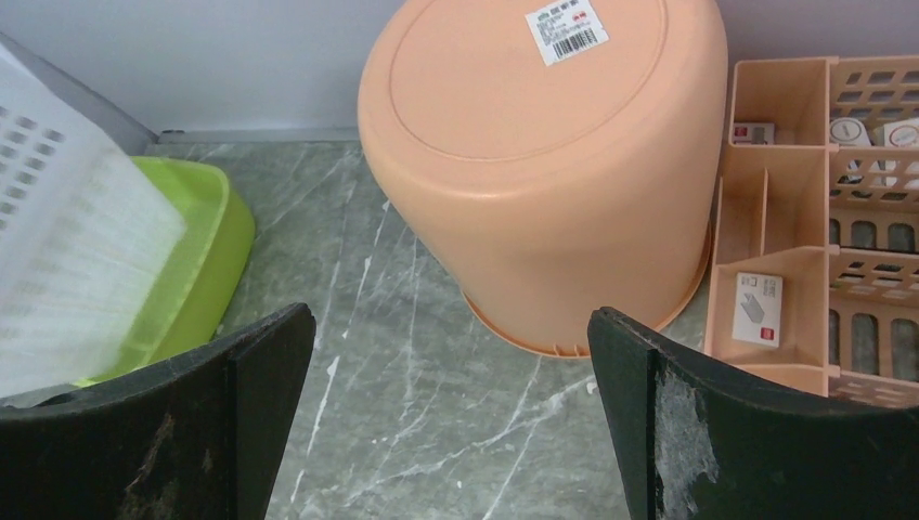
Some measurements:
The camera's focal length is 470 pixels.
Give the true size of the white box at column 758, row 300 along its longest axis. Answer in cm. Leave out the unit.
5.2
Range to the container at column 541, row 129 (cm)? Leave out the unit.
22.2
